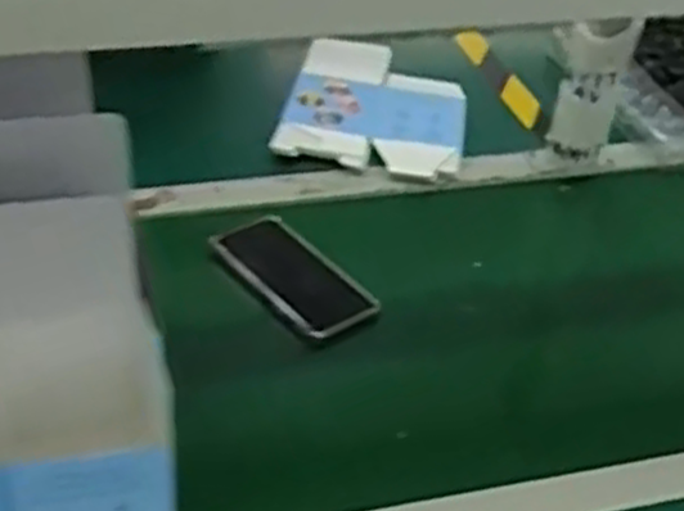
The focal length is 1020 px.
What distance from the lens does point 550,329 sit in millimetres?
1014

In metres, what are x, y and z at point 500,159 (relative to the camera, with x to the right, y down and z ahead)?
(0.181, -0.109, 1.166)

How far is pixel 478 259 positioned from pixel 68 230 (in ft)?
1.604

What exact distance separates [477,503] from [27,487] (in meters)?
0.331

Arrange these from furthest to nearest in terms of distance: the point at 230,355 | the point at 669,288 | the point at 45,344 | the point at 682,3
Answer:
the point at 682,3
the point at 669,288
the point at 230,355
the point at 45,344

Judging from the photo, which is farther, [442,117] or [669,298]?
[442,117]

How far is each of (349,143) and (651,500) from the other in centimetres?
51.7

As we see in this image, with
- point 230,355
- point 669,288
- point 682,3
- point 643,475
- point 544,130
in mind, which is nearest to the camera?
point 643,475

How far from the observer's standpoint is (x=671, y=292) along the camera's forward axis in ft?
3.401

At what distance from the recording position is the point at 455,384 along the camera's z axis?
1.027 m

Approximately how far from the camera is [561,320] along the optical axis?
3.310 feet

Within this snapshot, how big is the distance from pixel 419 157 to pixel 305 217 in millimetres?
160

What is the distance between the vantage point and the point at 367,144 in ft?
3.720

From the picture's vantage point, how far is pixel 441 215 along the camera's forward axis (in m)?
1.081

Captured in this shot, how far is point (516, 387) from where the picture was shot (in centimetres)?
106.3

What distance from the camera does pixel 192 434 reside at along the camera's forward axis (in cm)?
95.2

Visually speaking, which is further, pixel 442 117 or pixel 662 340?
pixel 442 117

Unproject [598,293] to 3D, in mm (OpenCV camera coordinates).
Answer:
(252, 37, 1002)

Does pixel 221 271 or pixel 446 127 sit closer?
pixel 221 271

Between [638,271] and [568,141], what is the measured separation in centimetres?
20.3

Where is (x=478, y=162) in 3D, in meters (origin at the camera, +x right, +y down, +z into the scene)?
(0.154, -0.105, 1.155)

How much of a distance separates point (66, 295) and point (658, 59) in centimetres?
91.7

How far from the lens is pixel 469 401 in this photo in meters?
1.052
